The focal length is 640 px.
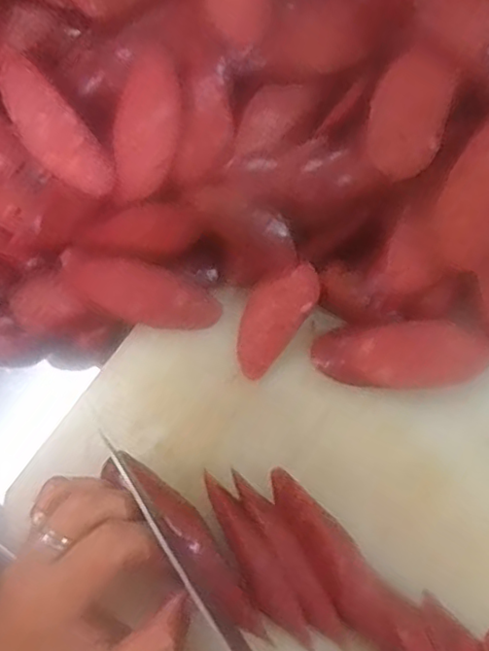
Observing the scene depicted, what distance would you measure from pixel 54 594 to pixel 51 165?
0.242 meters

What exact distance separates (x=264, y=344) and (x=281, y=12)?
18.6cm

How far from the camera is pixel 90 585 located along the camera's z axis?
11.20 inches

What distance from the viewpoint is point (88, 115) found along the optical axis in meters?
0.385

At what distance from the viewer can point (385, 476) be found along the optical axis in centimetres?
35.0

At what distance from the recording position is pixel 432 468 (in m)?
0.348

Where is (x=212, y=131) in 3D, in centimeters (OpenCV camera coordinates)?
(-1.8, -11.1, 37.7)

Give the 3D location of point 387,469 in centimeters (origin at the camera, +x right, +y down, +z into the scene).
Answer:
(8.0, 8.1, 35.1)

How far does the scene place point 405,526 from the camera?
34.0cm

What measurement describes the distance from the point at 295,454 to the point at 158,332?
0.375 feet

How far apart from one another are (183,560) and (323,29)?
29.5 cm

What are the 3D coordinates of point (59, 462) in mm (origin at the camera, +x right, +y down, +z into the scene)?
(-107, 80, 379)

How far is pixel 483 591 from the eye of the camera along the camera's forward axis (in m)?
0.321

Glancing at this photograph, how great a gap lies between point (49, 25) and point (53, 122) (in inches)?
2.37

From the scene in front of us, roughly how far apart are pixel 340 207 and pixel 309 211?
0.019m

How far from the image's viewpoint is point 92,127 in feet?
1.263

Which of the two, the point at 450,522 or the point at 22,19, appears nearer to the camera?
the point at 450,522

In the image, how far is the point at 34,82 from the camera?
0.388m

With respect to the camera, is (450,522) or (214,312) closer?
(450,522)

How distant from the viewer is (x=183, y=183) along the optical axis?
1.267ft
